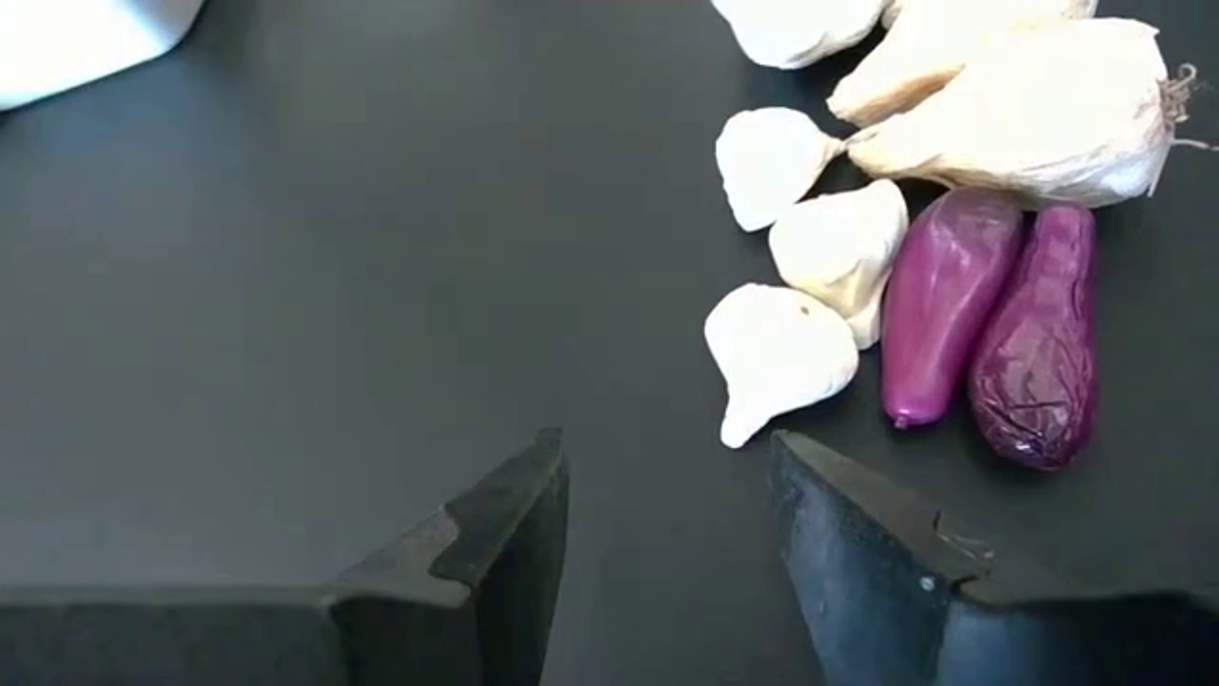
(1) How long is the purple vegetable at pixel (959, 254) please? Report lengths in cm.
Solution: Around 5.4 centimetres, longest side.
(2) Could you estimate how far the whitish bulb at pixel (781, 342) is from the camera? Report lengths in cm.
Solution: Maybe 13.8 centimetres.
(3) Depth of the purple vegetable at pixel (959, 254) from the viewer? Report lengths in cm.
Solution: The camera is 13.1 centimetres from the purple vegetable at pixel (959, 254).
